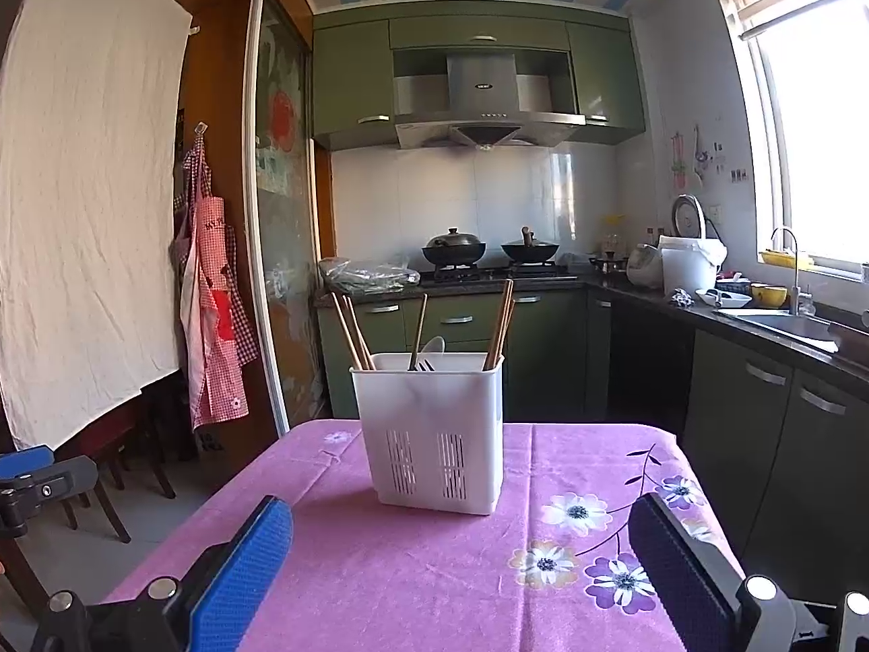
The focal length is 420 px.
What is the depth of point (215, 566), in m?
0.074
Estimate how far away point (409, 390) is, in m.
0.378
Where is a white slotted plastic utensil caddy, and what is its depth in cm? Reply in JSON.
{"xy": [430, 427], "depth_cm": 38.7}
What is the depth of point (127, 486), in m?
1.687
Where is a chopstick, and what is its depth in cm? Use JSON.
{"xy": [356, 357], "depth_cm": 40.2}
